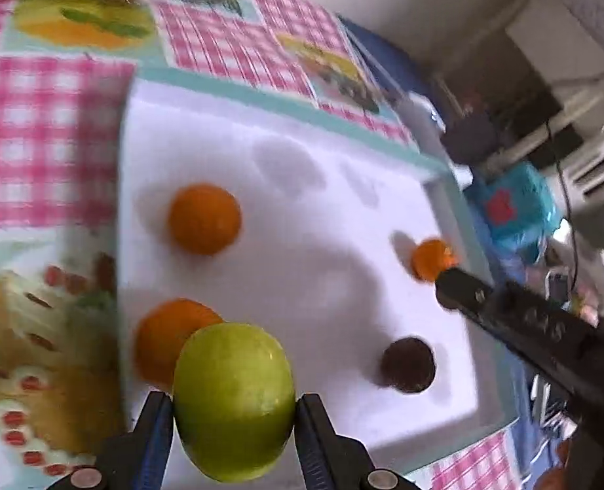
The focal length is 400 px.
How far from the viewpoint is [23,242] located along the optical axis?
0.147 meters

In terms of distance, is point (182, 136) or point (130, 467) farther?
point (182, 136)

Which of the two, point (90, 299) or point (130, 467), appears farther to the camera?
point (90, 299)

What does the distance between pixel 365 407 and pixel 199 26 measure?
1.032 feet

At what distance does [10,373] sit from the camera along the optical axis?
0.399 ft

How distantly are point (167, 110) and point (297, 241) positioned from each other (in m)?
0.113

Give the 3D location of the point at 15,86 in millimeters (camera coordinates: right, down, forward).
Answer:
(-156, -98, 174)

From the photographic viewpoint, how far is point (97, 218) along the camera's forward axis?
0.175 metres

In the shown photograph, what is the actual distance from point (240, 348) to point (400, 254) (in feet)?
0.709

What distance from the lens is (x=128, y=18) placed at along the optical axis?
256 millimetres

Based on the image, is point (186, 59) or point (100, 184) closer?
point (100, 184)

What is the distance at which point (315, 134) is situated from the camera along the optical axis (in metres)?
0.285

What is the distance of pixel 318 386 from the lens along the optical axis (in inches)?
8.02

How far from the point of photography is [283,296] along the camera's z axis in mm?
216

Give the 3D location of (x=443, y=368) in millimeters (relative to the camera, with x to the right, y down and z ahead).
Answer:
(108, 87, 276)

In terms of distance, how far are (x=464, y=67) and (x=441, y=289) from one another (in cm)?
57.8

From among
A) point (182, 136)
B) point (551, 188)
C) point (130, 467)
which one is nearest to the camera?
point (130, 467)

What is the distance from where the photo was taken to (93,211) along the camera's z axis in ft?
0.574

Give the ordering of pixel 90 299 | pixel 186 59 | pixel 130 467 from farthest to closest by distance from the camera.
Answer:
pixel 186 59
pixel 90 299
pixel 130 467

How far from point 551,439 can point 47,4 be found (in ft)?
2.121

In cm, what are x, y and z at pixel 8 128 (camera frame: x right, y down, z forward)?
(-14.9, -6.8, 16.5)

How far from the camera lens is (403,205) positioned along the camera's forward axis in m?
0.333

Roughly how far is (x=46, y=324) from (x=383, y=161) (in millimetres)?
278
